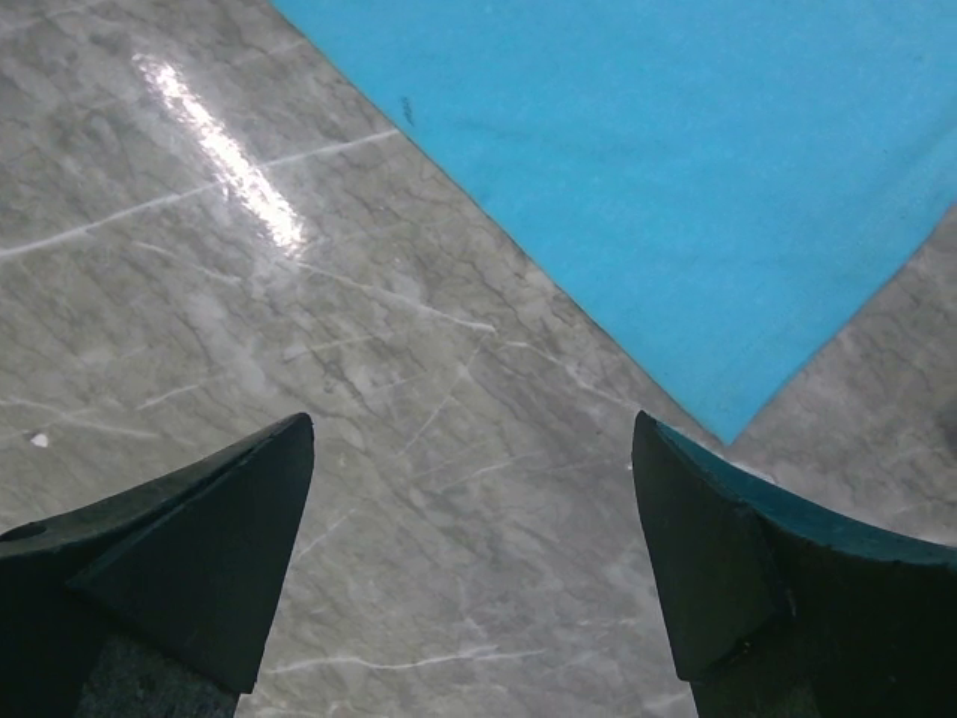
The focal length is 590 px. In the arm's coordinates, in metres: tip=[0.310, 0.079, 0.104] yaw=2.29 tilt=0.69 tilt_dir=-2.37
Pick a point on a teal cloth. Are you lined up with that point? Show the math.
Teal cloth: pixel (719, 171)
Where the gripper would land if lowered vertically: (489, 357)
Offset right in the picture ~ 0.089 m
Offset up in the picture ~ 0.072 m
Picture right, in the arm's axes = (cos(yaw), sin(yaw)) = (cos(2.29), sin(2.29)) = (-0.659, 0.752)
Picture up, in the arm's axes = (-sin(yaw), cos(yaw)) = (-0.752, -0.659)
Move = offset right * picture right + offset up * picture up = 0.089 * (-0.659, 0.752) + 0.072 * (-0.752, -0.659) = (-0.113, 0.019) m
Goal = tip + move = (0.310, 0.079) + (-0.113, 0.019) = (0.197, 0.098) m
Distance to move = sqrt((-0.113)**2 + 0.019**2) = 0.115 m
Lined up (within 0.02 m)? 0.115 >= 0.02, so no
